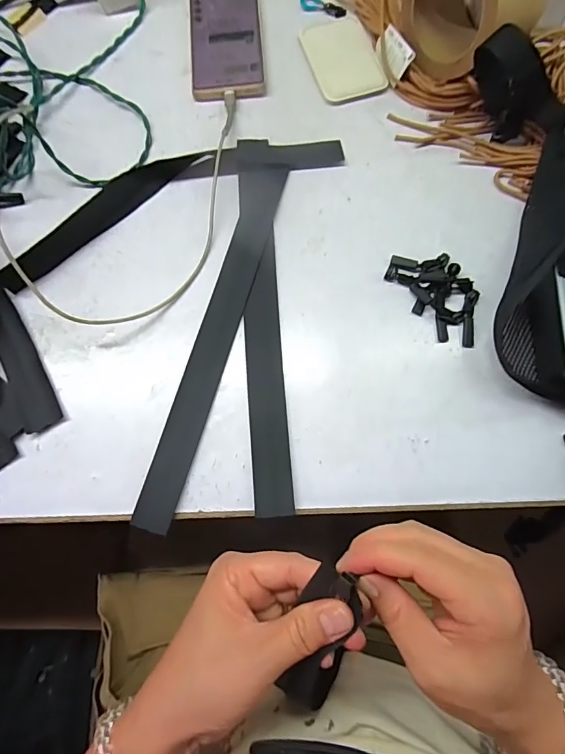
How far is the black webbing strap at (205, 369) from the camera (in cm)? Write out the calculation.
Edge pixels: (247, 170), (256, 516)
True span ≈ 29.8 cm
Span in pixels = √((256 - 247)² + (516 - 170)²) = 346 px
Focal length ≈ 440 px
Distance = focal length × true span / span in pixels = 440 × 29.8 / 346 = 37.9 cm
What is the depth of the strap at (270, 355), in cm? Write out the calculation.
Edge pixels: (270, 231), (291, 514)
True span ≈ 25.0 cm
Span in pixels = √((291 - 270)² + (514 - 231)²) = 284 px
Distance = focal length × true span / span in pixels = 440 × 25.0 / 284 = 38.7 cm
